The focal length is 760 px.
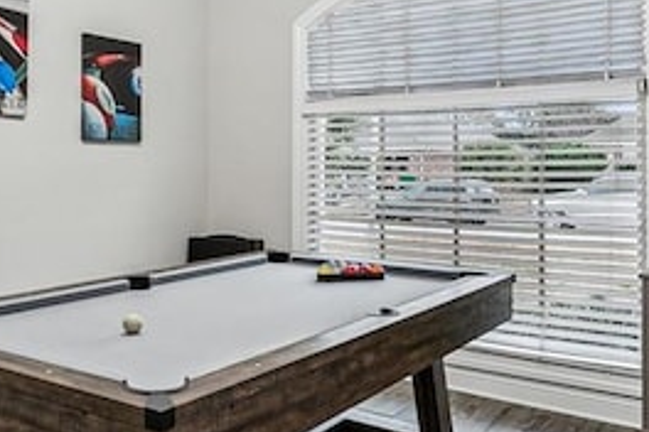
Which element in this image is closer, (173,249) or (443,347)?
(443,347)

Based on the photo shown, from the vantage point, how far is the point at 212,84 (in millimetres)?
4878

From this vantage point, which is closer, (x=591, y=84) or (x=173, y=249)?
(x=591, y=84)

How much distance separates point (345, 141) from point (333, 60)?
49cm

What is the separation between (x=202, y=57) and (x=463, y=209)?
6.37 feet

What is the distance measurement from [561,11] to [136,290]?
2514 millimetres

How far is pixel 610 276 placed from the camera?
12.6ft

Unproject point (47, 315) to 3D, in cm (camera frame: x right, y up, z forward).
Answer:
(-82, -30, 215)

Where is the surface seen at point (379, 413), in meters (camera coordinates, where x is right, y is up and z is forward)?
(0.23, -0.91, 3.65)

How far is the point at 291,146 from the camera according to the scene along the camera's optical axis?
15.1 feet

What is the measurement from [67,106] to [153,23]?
2.91 feet

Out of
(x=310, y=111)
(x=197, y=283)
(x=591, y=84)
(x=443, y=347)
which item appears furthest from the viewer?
(x=310, y=111)

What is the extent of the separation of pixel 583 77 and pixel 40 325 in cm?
286

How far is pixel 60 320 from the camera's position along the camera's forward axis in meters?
2.10

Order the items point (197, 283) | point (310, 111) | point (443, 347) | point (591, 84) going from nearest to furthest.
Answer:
point (443, 347), point (197, 283), point (591, 84), point (310, 111)

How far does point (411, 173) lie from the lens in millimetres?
4299

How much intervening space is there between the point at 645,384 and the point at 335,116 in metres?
2.08

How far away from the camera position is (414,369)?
2207mm

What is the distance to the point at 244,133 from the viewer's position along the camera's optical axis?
477 centimetres

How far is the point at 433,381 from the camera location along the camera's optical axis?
9.30ft

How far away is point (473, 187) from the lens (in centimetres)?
411

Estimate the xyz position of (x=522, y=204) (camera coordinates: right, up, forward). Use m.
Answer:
(0.95, 0.06, 3.99)
